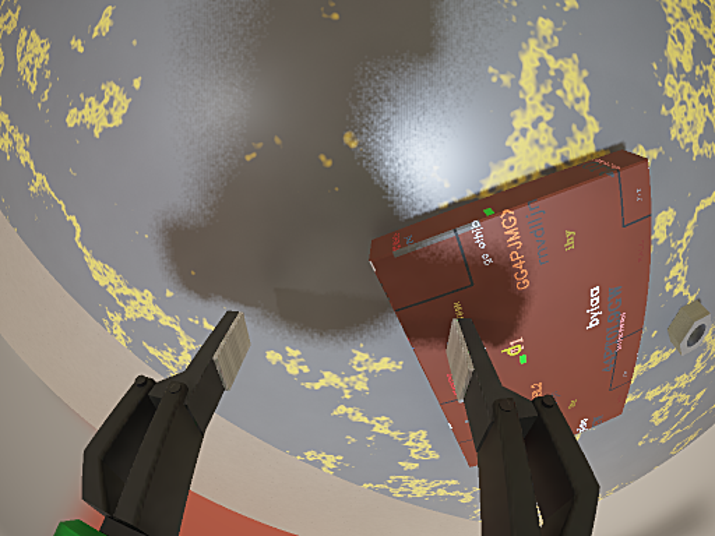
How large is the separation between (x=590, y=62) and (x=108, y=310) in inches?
12.23

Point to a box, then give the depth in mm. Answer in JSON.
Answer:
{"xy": [532, 288], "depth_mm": 116}

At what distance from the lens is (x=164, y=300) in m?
0.17

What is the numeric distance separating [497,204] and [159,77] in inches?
6.02

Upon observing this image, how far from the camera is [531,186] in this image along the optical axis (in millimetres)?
110

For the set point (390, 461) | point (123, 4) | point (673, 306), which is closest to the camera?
point (123, 4)

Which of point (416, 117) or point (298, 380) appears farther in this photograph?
point (298, 380)

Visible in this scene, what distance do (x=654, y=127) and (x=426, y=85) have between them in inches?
4.43

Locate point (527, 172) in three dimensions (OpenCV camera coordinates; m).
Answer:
(0.069, -0.039, 0.113)

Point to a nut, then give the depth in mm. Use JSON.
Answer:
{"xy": [687, 324], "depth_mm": 125}

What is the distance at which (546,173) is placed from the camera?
11.2cm

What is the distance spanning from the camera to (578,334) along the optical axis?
0.13 m

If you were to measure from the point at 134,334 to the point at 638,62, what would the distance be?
0.33 m

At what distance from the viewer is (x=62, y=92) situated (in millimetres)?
105

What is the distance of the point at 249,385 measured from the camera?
19.4 cm

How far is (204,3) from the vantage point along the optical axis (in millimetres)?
88

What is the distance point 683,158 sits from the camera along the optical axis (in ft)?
0.31

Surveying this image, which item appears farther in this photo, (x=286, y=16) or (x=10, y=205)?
(x=10, y=205)

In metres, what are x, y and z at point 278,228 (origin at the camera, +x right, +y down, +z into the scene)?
(-0.035, -0.017, 0.137)
